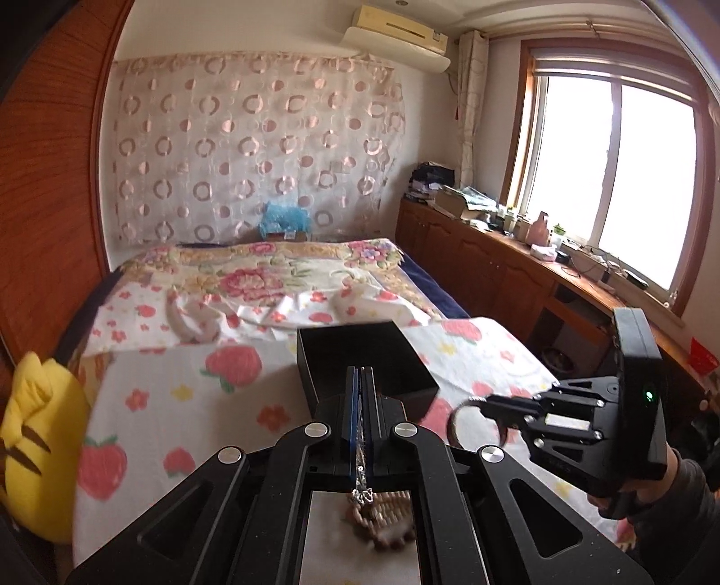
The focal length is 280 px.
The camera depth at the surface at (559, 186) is 1.43 metres.
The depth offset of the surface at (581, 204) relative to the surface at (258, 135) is -0.30 metres.
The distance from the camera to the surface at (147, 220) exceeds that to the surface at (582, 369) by 0.28 metres.
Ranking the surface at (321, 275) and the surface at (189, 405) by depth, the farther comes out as the surface at (321, 275).
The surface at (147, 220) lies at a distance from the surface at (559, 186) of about 2.97 metres.
